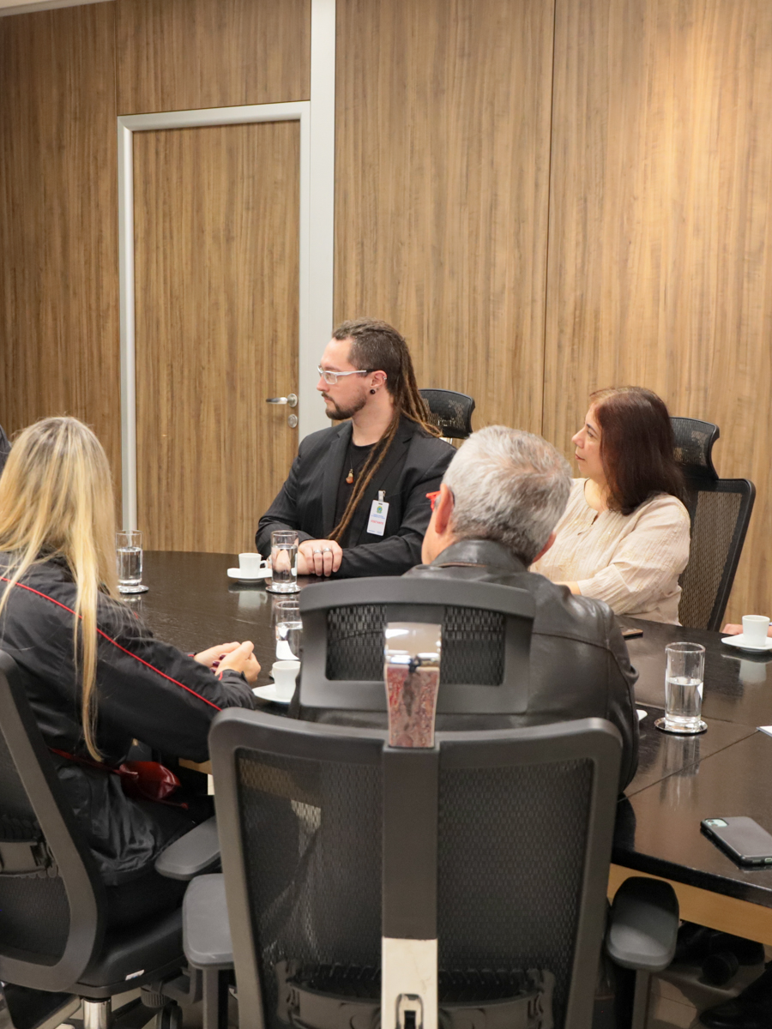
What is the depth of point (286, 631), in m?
2.820
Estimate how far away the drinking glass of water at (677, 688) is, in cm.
234.8
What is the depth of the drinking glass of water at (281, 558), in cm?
338.3
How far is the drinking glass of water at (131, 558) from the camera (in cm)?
342.6
